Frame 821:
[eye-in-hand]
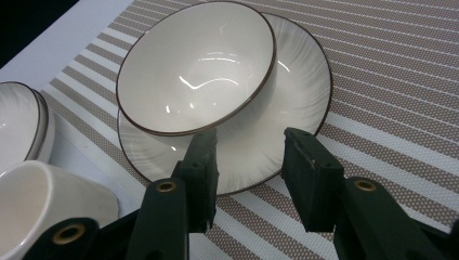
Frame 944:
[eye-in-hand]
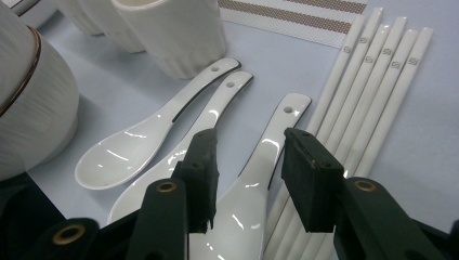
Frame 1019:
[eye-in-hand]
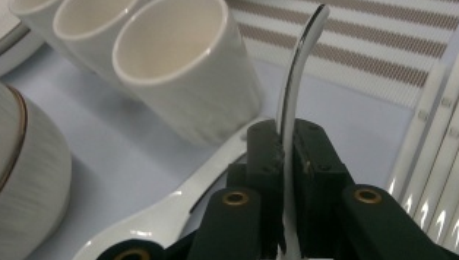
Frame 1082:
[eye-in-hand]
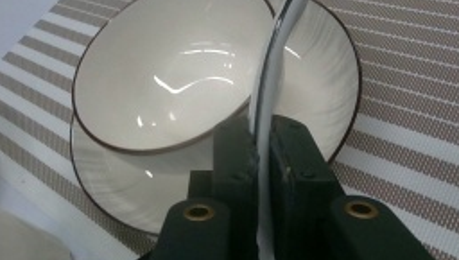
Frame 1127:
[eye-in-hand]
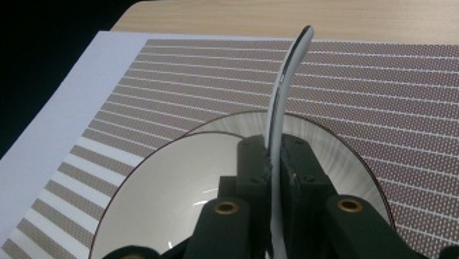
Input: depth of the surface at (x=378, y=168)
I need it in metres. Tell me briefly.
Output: Depth: 0.187 m.
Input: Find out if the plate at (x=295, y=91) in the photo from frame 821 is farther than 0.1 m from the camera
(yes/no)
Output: yes
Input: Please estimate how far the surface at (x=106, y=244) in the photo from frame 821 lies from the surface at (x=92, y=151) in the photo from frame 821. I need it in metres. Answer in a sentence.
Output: They're about 0.208 m apart.
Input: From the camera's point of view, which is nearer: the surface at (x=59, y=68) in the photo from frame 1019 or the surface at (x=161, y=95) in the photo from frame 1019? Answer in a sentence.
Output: Pretty sure it's the surface at (x=161, y=95) in the photo from frame 1019.
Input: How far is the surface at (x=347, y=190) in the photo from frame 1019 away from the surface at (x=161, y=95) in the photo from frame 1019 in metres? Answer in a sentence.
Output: They're about 0.098 m apart.
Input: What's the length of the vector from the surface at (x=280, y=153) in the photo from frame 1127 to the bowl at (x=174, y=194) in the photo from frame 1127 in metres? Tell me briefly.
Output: Roughly 0.099 m in a straight line.
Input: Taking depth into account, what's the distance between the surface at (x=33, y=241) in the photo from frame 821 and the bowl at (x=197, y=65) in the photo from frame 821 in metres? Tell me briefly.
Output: Approximately 0.167 m.
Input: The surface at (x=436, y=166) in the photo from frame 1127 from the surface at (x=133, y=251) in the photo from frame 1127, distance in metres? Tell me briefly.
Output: Approximately 0.182 m.
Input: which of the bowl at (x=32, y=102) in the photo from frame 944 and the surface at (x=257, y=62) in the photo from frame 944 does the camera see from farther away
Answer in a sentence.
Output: It would be the surface at (x=257, y=62) in the photo from frame 944.
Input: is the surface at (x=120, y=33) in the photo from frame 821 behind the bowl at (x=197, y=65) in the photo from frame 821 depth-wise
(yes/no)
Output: yes
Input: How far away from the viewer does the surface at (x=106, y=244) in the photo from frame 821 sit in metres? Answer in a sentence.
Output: That's 0.062 m.
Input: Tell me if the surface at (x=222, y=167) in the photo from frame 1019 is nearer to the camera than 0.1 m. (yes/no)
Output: no
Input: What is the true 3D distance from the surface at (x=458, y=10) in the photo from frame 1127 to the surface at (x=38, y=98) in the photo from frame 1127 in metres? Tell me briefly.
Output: Straight line: 0.544 m.
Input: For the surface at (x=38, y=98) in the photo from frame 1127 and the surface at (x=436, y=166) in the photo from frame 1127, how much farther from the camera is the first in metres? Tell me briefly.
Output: Just about 0.297 m.
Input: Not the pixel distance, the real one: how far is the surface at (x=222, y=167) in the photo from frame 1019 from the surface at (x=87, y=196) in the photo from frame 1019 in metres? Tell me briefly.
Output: ~0.100 m
